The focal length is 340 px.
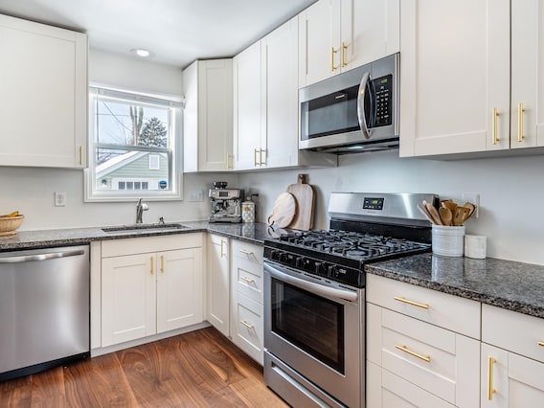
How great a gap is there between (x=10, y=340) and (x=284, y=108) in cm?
234

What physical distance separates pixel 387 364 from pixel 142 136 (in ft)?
9.25

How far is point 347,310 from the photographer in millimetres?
1534

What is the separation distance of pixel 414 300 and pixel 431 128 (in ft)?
2.54

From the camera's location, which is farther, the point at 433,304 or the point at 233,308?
the point at 233,308

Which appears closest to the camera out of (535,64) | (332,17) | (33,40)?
(535,64)

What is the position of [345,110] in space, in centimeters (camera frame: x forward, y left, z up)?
(195, -42, 54)

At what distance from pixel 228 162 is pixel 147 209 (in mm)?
848

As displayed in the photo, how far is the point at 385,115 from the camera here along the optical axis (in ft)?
5.67

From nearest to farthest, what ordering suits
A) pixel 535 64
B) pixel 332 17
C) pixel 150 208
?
pixel 535 64 < pixel 332 17 < pixel 150 208

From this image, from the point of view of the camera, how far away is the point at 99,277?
2420 millimetres

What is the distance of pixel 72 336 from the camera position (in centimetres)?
234

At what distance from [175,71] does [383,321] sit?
9.79ft

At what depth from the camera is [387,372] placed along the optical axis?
4.64 feet

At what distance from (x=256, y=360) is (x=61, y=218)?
6.35ft

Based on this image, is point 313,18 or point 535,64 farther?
point 313,18

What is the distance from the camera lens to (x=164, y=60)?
3.16 meters

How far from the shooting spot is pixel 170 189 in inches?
131

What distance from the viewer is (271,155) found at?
2.55 m

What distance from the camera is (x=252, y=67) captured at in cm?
275

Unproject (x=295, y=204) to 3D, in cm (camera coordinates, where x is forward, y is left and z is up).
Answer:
(271, -19, 0)

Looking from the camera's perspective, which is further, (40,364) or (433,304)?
(40,364)

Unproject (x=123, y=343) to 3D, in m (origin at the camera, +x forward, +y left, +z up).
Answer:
(2.57, 1.14, -1.06)
